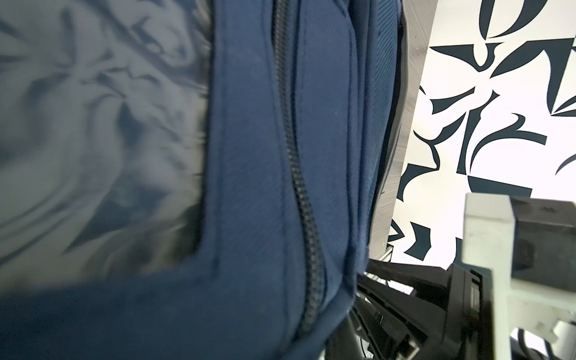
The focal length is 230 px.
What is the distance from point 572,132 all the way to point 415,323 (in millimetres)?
675

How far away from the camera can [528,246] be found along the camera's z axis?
92mm

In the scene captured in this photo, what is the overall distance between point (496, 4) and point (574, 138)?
36.6 cm

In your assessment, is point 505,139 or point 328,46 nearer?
point 328,46

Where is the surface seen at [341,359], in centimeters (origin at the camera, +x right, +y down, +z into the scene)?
(1.4, 4.3, 6.0)

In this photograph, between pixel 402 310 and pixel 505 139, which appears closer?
pixel 402 310

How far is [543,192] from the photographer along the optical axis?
492 millimetres

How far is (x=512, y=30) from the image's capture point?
51.6cm

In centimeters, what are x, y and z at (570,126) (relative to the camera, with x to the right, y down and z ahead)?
(64.3, -11.2, 45.6)

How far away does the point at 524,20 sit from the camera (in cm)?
50.0

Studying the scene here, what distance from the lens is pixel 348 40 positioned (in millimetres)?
85

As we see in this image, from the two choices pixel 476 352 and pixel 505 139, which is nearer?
pixel 476 352

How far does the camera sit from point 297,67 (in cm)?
7.1

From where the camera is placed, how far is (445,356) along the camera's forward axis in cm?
12.4

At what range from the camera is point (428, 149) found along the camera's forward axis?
651mm

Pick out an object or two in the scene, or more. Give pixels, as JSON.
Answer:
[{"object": "closed zip", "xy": [296, 174]}]

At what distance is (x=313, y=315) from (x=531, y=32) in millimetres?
809

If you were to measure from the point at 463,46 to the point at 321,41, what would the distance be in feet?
2.485
